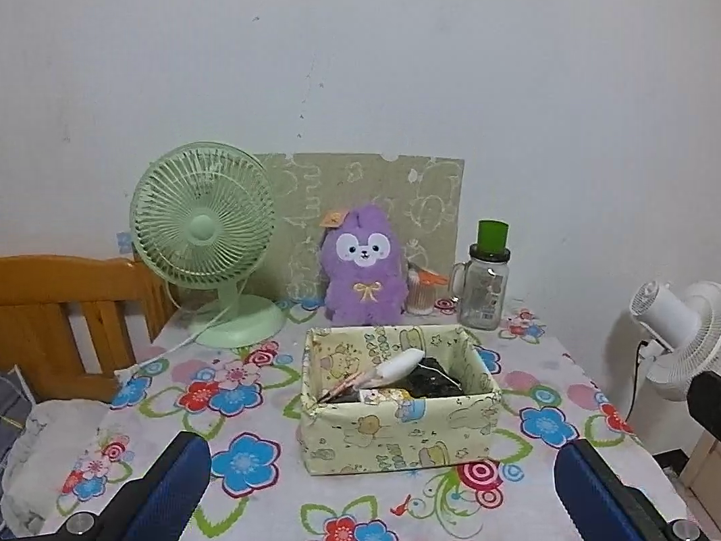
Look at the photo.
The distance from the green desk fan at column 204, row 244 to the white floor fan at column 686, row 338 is 940 mm.
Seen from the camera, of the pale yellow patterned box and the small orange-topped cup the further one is the small orange-topped cup.
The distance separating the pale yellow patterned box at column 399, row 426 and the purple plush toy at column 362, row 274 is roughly 350 mm.
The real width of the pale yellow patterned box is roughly 195 mm.
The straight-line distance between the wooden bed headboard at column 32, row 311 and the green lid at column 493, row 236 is 1007 mm.
